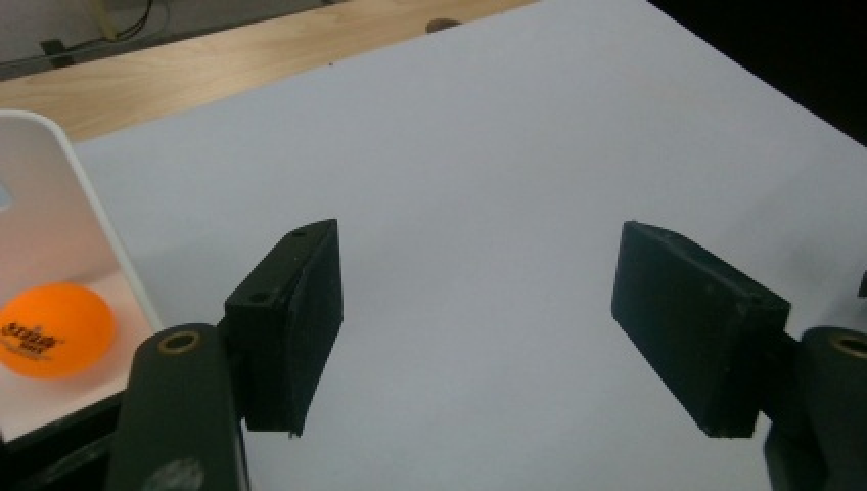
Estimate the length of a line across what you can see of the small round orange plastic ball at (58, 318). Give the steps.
Physical span ≈ 4.2 cm
Endpoints: (58, 283), (58, 377)
Apparent span = 377 − 283 = 94 px
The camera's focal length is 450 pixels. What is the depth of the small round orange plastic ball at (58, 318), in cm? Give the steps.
Distance from the camera = focal length × physical span / apparent span = 450 × 4.2 / 94 = 20.1 cm
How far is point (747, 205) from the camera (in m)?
0.360
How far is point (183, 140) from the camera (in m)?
0.297
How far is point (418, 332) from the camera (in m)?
0.249
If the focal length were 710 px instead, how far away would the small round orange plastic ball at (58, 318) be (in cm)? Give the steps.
Distance from the camera = focal length × physical span / apparent span = 710 × 4.2 / 94 = 31.7 cm
